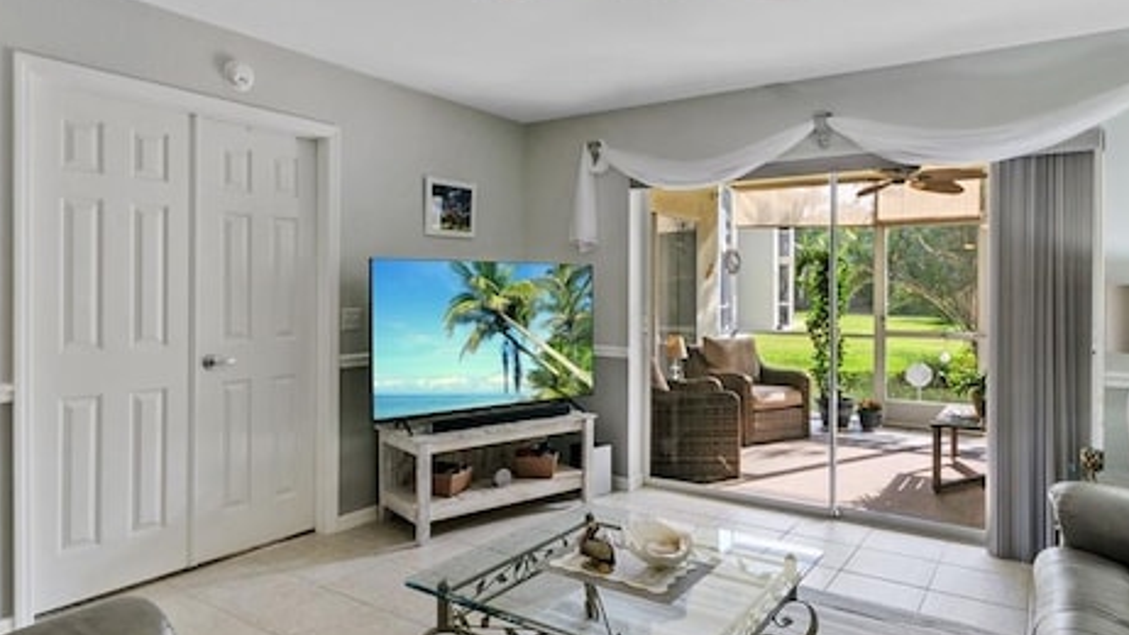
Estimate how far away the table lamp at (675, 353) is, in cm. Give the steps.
Opposite edges: (674, 333), (676, 380)
True size ≈ 31.8 cm
Size in pixels = √((676 − 674)² + (380 − 333)²) = 47 px
Focal length ≈ 680 px
Distance from the camera = focal length × true size ÷ size in pixels = 680 × 31.8 ÷ 47 = 460.1 cm
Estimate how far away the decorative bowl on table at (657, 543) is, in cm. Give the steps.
Opposite edges: (624, 528), (686, 558)
True size ≈ 21.6 cm
Size in pixels = √((686 − 624)² + (558 − 528)²) = 69 px
Distance from the camera = focal length × true size ÷ size in pixels = 680 × 21.6 ÷ 69 = 212.9 cm
